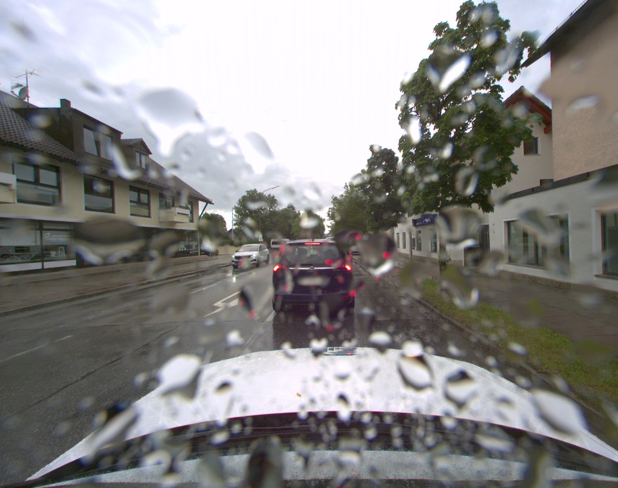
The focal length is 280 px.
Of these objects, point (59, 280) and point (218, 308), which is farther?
point (59, 280)

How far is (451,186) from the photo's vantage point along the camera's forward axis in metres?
6.31

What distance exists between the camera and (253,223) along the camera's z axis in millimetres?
46505

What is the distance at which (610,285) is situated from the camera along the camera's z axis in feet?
19.1

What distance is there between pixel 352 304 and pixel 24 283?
578 inches

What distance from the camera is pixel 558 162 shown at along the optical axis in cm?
1104

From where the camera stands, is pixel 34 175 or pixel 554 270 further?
pixel 34 175

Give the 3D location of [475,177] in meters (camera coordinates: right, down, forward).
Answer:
(4.00, -1.57, 6.33)

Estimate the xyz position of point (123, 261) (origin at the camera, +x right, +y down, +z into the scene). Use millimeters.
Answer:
(-12588, 1200, 20213)

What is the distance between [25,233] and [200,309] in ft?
45.1

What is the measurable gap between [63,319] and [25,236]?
38.6 feet

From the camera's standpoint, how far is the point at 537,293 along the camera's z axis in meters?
6.79

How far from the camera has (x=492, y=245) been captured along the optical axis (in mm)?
10713

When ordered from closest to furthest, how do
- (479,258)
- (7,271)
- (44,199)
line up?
(7,271) < (44,199) < (479,258)

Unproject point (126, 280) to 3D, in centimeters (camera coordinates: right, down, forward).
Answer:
(-857, 171, 1399)

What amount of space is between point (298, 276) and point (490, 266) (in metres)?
9.29

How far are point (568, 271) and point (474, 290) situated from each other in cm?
239

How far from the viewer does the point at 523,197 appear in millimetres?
8690

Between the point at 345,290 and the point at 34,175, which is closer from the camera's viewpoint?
the point at 345,290

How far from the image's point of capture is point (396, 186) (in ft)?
63.5

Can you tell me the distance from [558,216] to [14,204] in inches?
801

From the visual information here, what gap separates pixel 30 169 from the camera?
14.9 m

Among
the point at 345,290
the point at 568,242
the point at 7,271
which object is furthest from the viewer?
the point at 7,271
